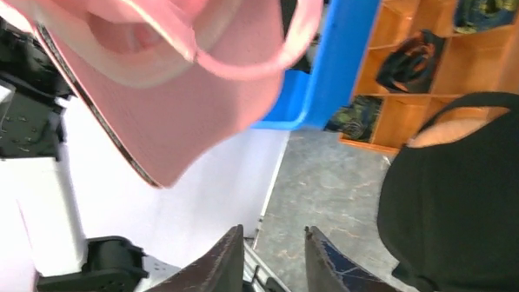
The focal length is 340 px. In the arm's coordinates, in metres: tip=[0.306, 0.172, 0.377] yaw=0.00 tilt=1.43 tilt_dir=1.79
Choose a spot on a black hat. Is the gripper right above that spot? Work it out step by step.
Black hat: at (478, 196)
Going straight down, the gripper lands at: (456, 270)
Error right in the picture ≈ 0.025 m
Error up in the picture ≈ 0.043 m
Picture right, in the arm's axes = (cos(yaw), sin(yaw)) = (cos(0.00), sin(0.00)) = (1.000, 0.000)
Picture up, in the arm's axes = (-sin(yaw), cos(yaw)) = (0.000, 1.000)
Move = error right × picture right + error up × picture up = 0.025 × (1.000, 0.000) + 0.043 × (0.000, 1.000) = (0.025, 0.043) m
Goal = tip + move = (0.306, 0.172) + (0.025, 0.043) = (0.331, 0.215) m
Length of the move = √(0.025² + 0.043²) = 0.050 m
Lined up (within 0.02 m)? 0.050 ≥ 0.02, so no
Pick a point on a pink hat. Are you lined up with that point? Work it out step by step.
Pink hat: at (175, 82)
Going straight down, the gripper lands at: (456, 270)
Error right in the picture ≈ -0.065 m
Error up in the picture ≈ 0.118 m
Picture right, in the arm's axes = (cos(yaw), sin(yaw)) = (cos(0.00), sin(0.00)) = (1.000, 0.000)
Picture up, in the arm's axes = (-sin(yaw), cos(yaw)) = (0.000, 1.000)
Move = error right × picture right + error up × picture up = -0.065 × (1.000, 0.000) + 0.118 × (0.000, 1.000) = (-0.065, 0.118) m
Goal = tip + move = (0.306, 0.172) + (-0.065, 0.118) = (0.241, 0.290) m
Length of the move = √((-0.065)² + 0.118²) = 0.135 m
Lined up (within 0.02 m)? 0.135 ≥ 0.02, so no
